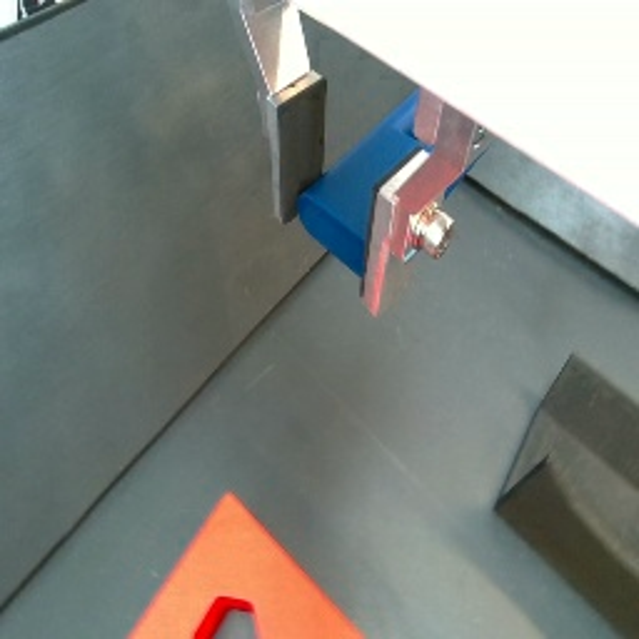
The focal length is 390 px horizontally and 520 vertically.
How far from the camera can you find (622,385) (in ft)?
1.07

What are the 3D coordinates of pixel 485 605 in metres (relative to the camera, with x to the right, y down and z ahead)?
(0.113, 0.139, 0.253)

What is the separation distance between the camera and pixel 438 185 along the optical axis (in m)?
0.12

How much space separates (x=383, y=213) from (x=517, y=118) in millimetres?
51

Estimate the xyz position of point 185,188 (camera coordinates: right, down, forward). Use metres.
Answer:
(-0.095, -0.076, 0.294)

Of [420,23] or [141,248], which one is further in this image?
[141,248]

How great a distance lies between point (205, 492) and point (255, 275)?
0.14 m

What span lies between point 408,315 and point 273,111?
244 millimetres

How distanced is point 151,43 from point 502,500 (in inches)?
13.61

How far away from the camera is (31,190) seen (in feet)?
0.79

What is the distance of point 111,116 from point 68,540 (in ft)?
0.72

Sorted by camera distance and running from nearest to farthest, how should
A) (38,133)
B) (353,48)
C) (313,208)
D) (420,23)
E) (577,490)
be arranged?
(420,23) → (313,208) → (38,133) → (577,490) → (353,48)

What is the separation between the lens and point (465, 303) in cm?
36.0

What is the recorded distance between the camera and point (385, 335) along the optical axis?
1.122 feet

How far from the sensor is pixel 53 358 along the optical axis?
250mm

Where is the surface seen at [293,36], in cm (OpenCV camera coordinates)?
(-0.6, -7.4, 13.4)

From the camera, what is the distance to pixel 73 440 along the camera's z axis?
25.9cm

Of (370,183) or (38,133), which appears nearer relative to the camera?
(370,183)

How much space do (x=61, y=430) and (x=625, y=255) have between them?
0.48 m

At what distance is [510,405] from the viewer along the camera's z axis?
1.037ft

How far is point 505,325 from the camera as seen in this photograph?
1.149 ft

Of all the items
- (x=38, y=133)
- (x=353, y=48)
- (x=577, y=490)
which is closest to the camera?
(x=38, y=133)
